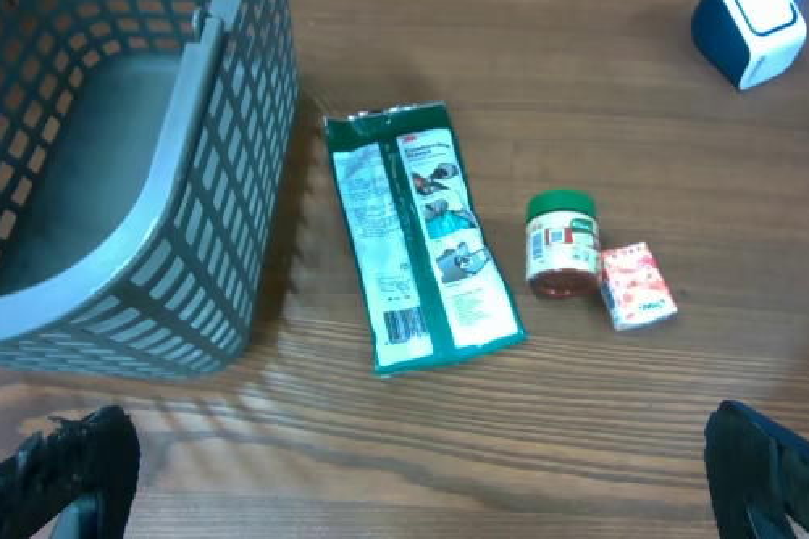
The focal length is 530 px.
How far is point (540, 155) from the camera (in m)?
0.579
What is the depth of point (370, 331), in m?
0.466
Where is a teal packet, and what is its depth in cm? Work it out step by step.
Pixel: (438, 296)
Edge pixels: (354, 248), (477, 222)
Span in the image = sqrt((477 - 354)^2 + (248 - 222)^2) = 126 px
True span: about 12.2 cm
Depth = focal length * true span / span in the image = 530 * 12.2 / 126 = 51.3 cm
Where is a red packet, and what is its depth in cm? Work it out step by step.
Pixel: (635, 291)
Edge pixels: (620, 249), (648, 323)
Span in the image = sqrt((648 - 620)^2 + (323 - 249)^2) = 79 px
True span: about 7.3 cm
Depth = focal length * true span / span in the image = 530 * 7.3 / 79 = 49.0 cm
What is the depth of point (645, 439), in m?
0.448
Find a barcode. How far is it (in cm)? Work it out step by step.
Pixel: (406, 323)
Edge pixels: (386, 329), (424, 319)
Span in the image = sqrt((424 - 386)^2 + (329 - 319)^2) = 39 px
True span: about 3.5 cm
Depth = focal length * true span / span in the image = 530 * 3.5 / 39 = 47.6 cm
